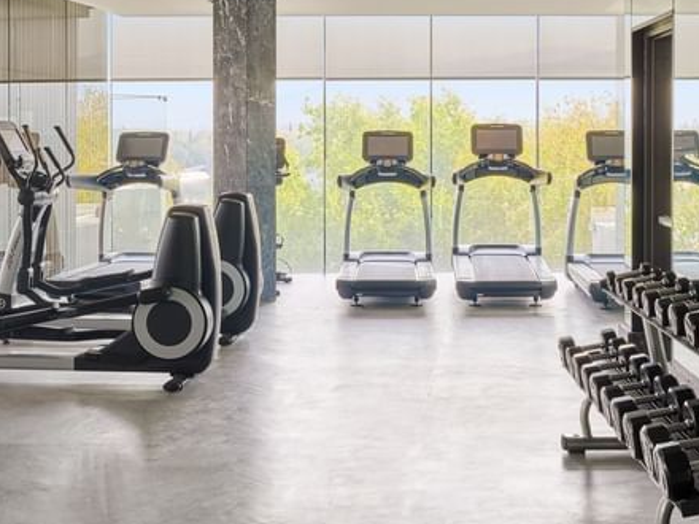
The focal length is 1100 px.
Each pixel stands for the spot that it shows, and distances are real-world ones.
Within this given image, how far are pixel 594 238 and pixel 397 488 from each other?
9375 mm

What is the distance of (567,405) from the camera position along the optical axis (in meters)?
5.66

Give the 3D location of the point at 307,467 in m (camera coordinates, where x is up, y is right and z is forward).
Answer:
(-0.85, -0.17, 4.63)

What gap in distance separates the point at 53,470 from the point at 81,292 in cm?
298

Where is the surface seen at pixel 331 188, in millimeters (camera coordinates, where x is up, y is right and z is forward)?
(1105, -267, 16260)

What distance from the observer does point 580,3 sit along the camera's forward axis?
9746mm

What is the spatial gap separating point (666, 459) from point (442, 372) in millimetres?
3331

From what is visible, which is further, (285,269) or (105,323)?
(285,269)

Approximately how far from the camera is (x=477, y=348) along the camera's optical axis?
7355mm

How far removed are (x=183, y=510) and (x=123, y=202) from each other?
29.3 feet

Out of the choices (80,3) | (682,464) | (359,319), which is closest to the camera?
(682,464)

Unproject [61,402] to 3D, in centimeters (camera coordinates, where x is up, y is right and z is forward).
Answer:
(-74, -154, 597)

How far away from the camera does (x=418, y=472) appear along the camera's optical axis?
4.53 meters

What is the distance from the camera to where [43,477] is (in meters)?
4.57

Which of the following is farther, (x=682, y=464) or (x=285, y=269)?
(x=285, y=269)

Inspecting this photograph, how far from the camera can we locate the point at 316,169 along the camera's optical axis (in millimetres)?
15491

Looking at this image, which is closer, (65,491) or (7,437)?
(65,491)

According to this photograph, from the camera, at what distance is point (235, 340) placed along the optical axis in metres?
7.70

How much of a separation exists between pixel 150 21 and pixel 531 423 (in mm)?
8034

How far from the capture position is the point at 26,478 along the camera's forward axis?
4550 mm

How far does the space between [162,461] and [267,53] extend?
203 inches

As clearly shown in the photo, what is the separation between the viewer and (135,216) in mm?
12848

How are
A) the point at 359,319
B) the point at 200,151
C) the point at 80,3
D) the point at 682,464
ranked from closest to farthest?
the point at 682,464 → the point at 359,319 → the point at 80,3 → the point at 200,151
